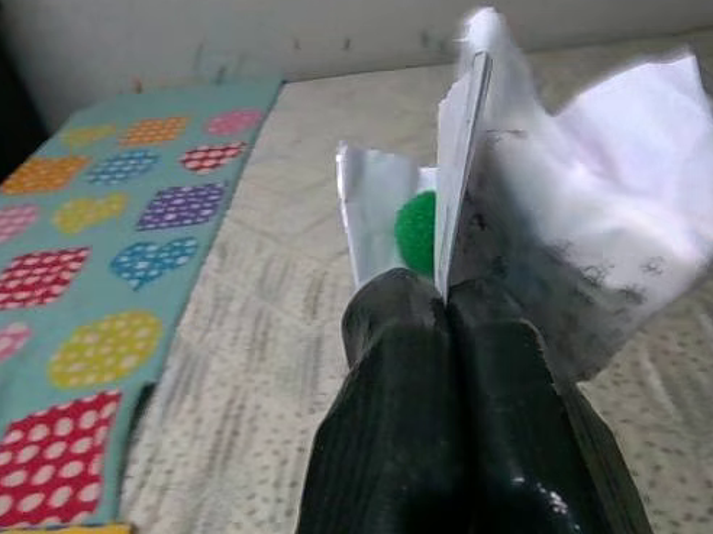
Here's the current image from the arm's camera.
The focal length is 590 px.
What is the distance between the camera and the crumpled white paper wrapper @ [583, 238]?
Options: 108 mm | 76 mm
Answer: 108 mm
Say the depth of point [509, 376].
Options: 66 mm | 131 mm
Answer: 66 mm
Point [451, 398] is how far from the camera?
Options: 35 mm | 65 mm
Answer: 65 mm
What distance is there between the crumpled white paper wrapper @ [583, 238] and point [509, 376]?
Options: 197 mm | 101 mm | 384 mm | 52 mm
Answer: 52 mm
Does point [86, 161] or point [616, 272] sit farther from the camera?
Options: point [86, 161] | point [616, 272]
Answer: point [86, 161]
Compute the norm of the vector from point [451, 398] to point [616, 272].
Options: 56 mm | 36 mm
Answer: 56 mm
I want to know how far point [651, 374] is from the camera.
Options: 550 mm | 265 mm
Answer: 550 mm
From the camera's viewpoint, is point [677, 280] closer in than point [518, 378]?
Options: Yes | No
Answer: No
